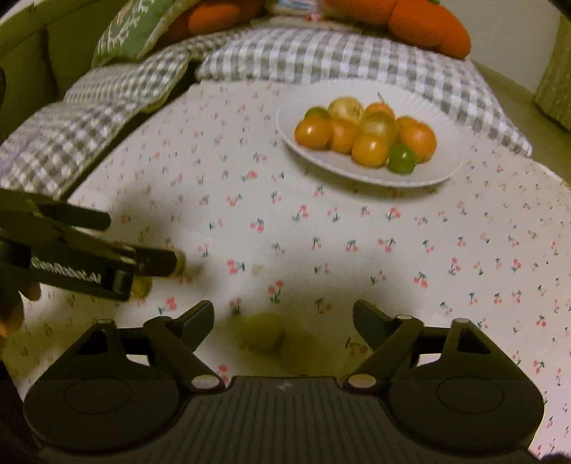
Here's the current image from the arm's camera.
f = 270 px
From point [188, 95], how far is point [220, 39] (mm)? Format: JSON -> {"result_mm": 211}
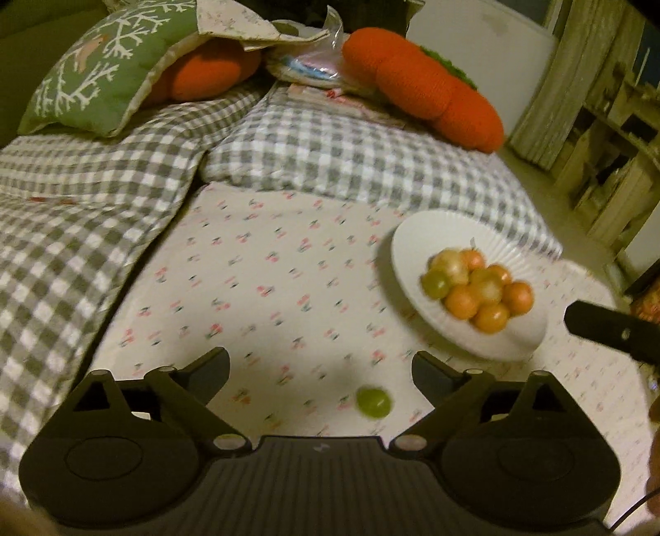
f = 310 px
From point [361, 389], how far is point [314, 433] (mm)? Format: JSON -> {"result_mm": 58}
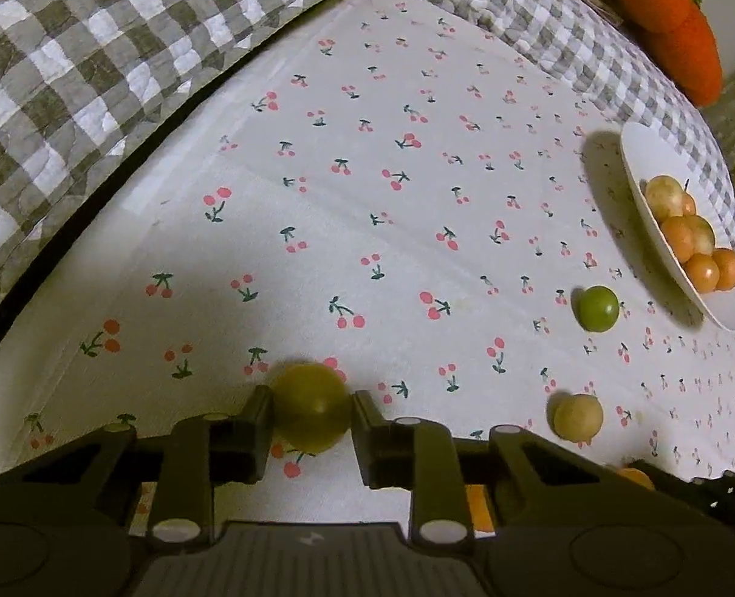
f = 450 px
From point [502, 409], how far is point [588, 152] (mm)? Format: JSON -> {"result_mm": 275}
